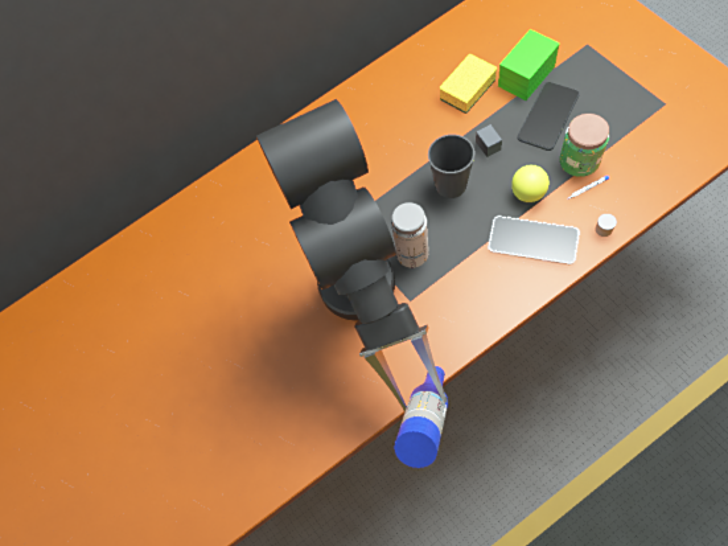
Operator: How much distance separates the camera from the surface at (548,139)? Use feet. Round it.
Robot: 4 ft
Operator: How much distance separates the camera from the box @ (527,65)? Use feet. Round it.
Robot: 4 ft
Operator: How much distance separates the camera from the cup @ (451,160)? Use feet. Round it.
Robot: 4 ft
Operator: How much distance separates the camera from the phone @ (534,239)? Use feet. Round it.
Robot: 4 ft
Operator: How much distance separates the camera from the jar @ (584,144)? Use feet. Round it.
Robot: 4 ft
